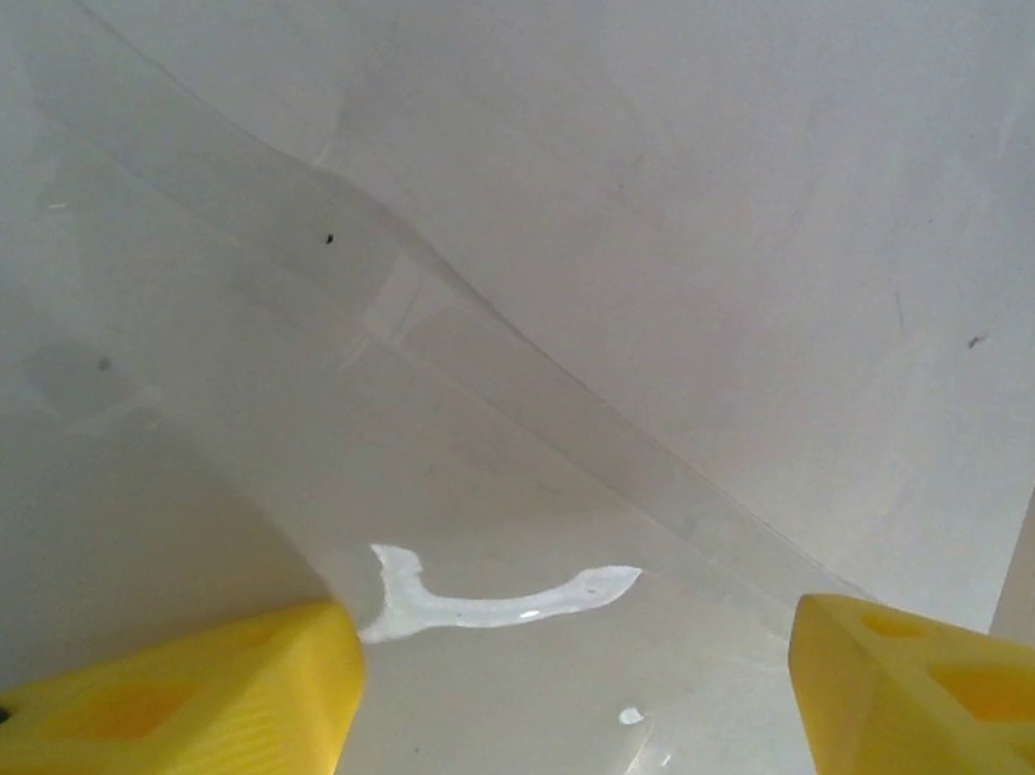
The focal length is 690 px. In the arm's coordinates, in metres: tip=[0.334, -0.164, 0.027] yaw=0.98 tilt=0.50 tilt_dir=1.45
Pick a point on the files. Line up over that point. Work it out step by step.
Files: at (693, 165)
Going straight down, the gripper lands at: (540, 601)
Error right in the image ≈ 0.024 m
Error up in the image ≈ 0.062 m
Image right, in the arm's axes = (cos(yaw), sin(yaw)) = (cos(0.98), sin(0.98)) = (0.557, 0.830)
Image up, in the arm's axes = (-sin(yaw), cos(yaw)) = (-0.830, 0.557)
Move = error right × image right + error up × image up = 0.024 × (0.557, 0.830) + 0.062 × (-0.830, 0.557) = (-0.038, 0.054) m
Goal = tip + move = (0.334, -0.164) + (-0.038, 0.054) = (0.296, -0.110) m
Distance to move = √((-0.038)² + 0.054²) = 0.066 m
Lined up to begin with (within 0.02 m)? 0.066 ≥ 0.02, so no
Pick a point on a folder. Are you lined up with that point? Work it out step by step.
Folder: at (518, 270)
Going straight down, the gripper lands at: (540, 601)
Error right in the image ≈ -0.002 m
Error up in the image ≈ 0.048 m
Image right, in the arm's axes = (cos(yaw), sin(yaw)) = (cos(0.98), sin(0.98)) = (0.557, 0.830)
Image up, in the arm's axes = (-sin(yaw), cos(yaw)) = (-0.830, 0.557)
Move = error right × image right + error up × image up = -0.002 × (0.557, 0.830) + 0.048 × (-0.830, 0.557) = (-0.041, 0.025) m
Goal = tip + move = (0.334, -0.164) + (-0.041, 0.025) = (0.293, -0.139) m
Distance to move = √((-0.041)² + 0.025²) = 0.048 m
Lined up (within 0.02 m)? 0.048 ≥ 0.02, so no
